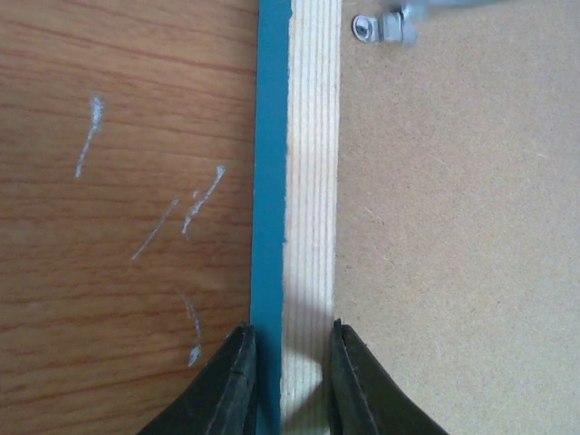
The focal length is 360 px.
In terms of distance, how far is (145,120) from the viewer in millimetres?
86

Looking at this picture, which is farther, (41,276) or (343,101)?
(343,101)

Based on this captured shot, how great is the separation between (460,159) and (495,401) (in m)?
0.10

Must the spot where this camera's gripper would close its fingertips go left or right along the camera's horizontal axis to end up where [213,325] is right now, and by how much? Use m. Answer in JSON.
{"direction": "left", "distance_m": 0.021}

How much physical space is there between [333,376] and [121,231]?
0.197 feet

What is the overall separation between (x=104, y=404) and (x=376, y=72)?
122 millimetres

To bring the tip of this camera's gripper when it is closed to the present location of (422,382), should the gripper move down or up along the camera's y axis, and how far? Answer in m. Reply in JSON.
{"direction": "down", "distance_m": 0.023}

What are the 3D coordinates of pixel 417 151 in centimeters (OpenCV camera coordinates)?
(4.6, -2.3, 12.4)

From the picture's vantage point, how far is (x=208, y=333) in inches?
3.68

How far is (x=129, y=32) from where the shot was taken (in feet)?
0.28

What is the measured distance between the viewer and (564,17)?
0.522 ft

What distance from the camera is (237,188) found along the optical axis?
0.319 ft

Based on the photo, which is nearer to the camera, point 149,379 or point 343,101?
point 149,379

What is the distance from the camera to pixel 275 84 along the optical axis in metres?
0.09

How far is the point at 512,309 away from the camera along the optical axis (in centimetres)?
14.4

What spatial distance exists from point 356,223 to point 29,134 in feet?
0.29

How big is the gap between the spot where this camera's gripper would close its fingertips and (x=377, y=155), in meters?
0.07

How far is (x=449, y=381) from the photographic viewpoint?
0.424 ft

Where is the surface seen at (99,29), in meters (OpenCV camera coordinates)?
(-0.043, -0.044, 0.081)

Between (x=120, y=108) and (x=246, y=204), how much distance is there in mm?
39

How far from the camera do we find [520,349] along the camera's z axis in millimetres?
146

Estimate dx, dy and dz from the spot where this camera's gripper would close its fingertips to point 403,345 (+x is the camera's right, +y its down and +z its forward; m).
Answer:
(0.038, 0.008, 0.025)

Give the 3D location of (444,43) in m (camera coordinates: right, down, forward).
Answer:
(0.059, -0.066, 0.132)

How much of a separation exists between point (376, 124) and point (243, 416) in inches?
3.66

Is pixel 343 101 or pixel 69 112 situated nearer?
pixel 69 112
